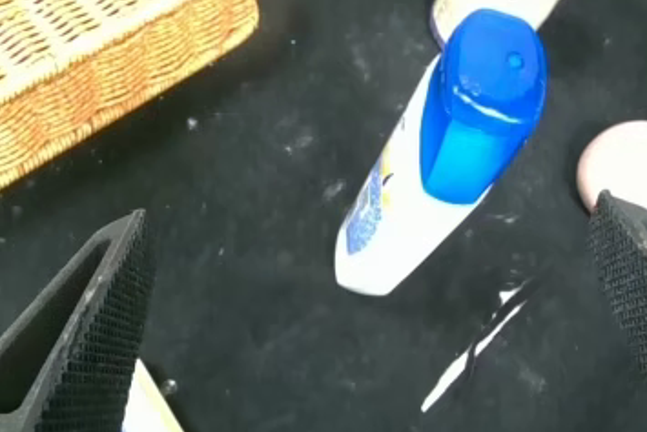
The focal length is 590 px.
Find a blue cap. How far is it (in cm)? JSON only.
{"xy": [487, 86], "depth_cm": 17.4}
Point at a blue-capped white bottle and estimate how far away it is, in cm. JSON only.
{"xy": [467, 124], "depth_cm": 17.5}
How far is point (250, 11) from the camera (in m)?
0.348
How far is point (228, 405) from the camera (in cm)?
28.4
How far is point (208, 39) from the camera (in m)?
0.335
